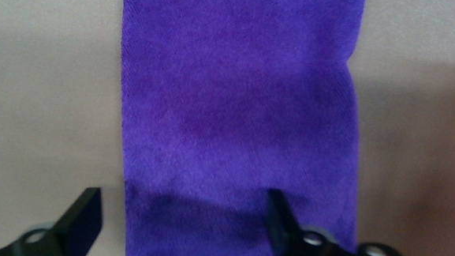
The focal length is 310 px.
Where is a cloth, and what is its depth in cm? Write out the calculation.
Position in the image: (244, 108)
Edges: (121, 85), (352, 85)
Size in the image = 352 - 121 = 231 px
Real size ≈ 11.3 cm
Depth = focal length × real size / size in the image = 310 × 11.3 / 231 = 15.2 cm
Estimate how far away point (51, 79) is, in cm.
16.4
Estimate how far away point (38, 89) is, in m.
0.166
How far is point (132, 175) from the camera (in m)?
0.158
